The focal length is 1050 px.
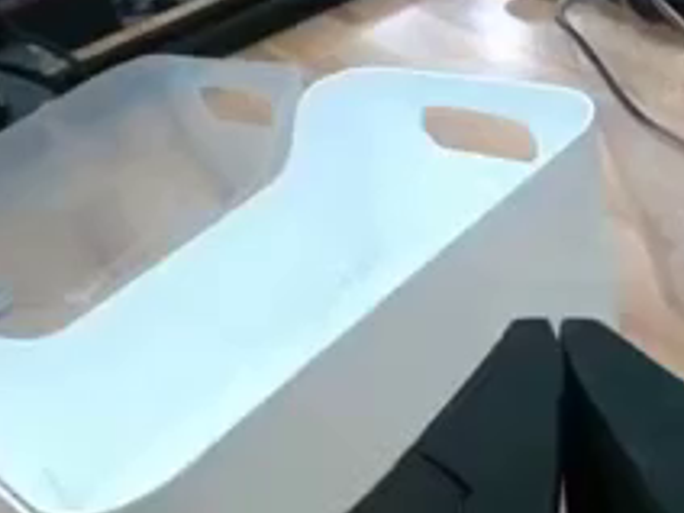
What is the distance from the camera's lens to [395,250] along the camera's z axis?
422 millimetres

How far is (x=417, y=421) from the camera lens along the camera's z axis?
28.2 centimetres

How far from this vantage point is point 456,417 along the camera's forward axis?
0.267 feet

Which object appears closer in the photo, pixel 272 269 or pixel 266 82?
pixel 272 269

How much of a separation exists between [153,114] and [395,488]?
488 millimetres

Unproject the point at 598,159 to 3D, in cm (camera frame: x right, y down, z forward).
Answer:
(7.7, -2.9, 30.6)

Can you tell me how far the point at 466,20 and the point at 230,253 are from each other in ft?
1.026

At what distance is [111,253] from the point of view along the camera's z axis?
539mm

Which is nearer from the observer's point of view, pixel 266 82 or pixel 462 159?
pixel 462 159

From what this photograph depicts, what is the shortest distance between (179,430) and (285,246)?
7.7 centimetres

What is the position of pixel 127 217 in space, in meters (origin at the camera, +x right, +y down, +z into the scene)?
(-0.109, -0.021, 0.564)

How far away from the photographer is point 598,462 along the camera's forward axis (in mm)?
85

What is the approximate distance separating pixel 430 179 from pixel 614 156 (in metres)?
0.098

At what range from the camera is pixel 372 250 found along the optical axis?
42.3 centimetres

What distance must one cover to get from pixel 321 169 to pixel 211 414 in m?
0.100

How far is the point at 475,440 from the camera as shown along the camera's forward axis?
0.077 meters

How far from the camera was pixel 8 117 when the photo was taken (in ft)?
2.315

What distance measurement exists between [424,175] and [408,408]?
0.457 feet

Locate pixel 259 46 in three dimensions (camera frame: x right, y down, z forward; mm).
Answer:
(-56, -148, 740)

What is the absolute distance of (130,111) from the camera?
21.07 inches
